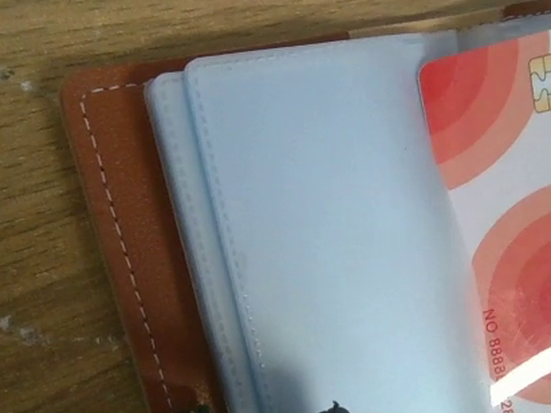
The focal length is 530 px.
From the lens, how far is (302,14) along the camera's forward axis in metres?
0.11

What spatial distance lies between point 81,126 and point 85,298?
29 mm

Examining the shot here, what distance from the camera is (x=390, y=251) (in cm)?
10.3

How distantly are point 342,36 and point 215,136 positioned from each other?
4.3 centimetres

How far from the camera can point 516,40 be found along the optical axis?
0.11 metres

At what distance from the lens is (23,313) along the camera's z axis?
0.09 m

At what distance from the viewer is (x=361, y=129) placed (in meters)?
0.10

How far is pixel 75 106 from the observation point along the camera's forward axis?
0.09m

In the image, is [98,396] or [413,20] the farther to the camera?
[413,20]

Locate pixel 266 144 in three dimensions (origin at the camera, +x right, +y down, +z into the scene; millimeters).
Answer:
(-2, -11, 92)

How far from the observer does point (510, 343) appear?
4.54 inches

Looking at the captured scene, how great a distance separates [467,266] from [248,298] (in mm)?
50

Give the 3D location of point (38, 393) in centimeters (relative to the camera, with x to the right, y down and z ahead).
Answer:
(-4.1, 3.2, 8.6)

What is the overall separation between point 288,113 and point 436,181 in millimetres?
36

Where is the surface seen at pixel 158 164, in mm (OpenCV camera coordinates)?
(-20, -7, 89)

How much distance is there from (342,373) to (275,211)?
0.03 metres

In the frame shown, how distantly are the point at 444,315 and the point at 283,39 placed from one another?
0.214 feet

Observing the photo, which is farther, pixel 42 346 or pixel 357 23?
pixel 357 23

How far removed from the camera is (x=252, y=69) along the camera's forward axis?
9.2cm

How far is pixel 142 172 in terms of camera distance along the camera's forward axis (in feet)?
0.29
